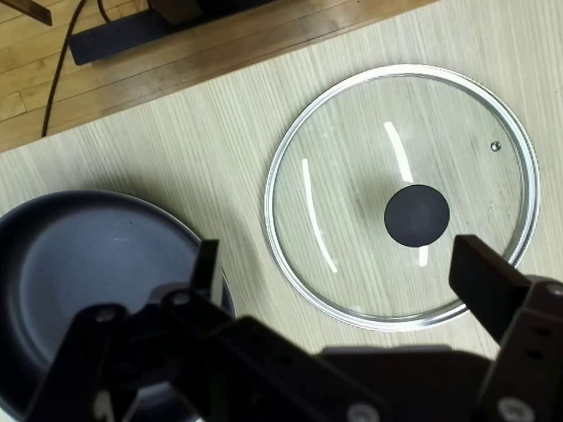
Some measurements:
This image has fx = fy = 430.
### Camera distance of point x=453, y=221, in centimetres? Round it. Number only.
46

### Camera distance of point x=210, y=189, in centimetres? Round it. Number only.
45

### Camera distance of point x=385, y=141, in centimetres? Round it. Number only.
44

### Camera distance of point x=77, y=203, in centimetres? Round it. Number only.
43

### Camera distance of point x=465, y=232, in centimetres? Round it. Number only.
46

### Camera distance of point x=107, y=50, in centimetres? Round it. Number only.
102

